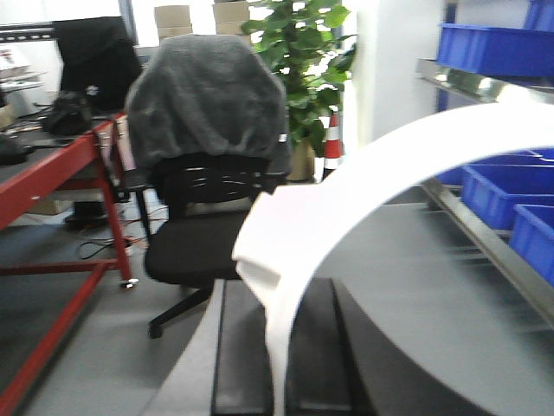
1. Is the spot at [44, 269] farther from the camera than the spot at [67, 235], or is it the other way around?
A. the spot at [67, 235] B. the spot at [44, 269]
A
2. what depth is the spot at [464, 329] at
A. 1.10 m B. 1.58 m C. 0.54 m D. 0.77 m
B
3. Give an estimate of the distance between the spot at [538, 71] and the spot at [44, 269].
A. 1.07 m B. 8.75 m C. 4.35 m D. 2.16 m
D
